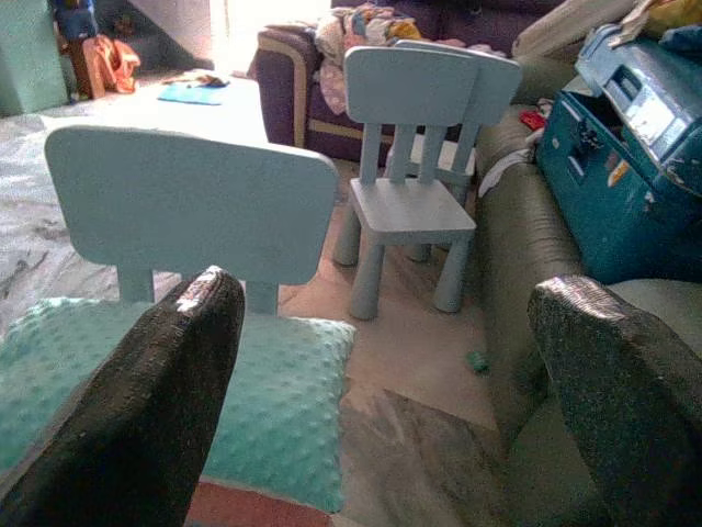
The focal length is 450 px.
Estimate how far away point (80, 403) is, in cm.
5.8
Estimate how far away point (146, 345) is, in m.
0.066
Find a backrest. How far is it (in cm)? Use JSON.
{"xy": [151, 200], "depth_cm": 60.6}
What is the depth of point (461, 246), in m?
1.245
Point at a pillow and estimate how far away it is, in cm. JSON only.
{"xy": [276, 438], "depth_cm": 46.5}
